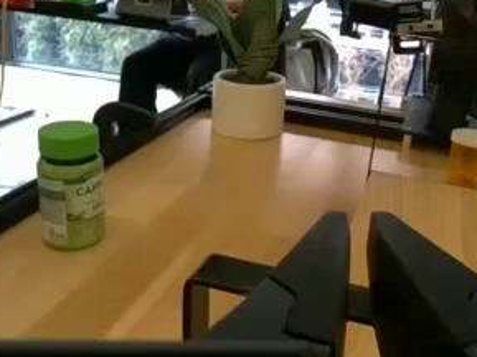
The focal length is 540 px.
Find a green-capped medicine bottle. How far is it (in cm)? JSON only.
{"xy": [68, 139], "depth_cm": 40.6}
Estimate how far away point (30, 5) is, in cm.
211.4
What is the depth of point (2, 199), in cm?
45.8
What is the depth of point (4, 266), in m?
0.400
